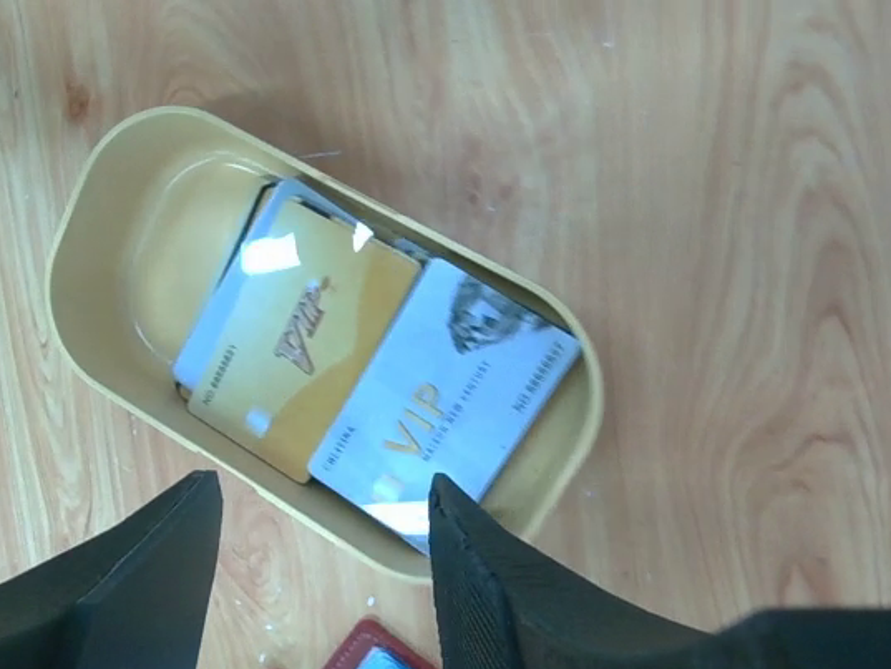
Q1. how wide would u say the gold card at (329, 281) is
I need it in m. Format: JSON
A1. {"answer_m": 0.053}

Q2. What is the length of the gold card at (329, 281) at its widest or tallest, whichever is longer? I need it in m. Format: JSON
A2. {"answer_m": 0.087}

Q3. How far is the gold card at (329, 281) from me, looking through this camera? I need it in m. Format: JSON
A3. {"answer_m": 0.244}

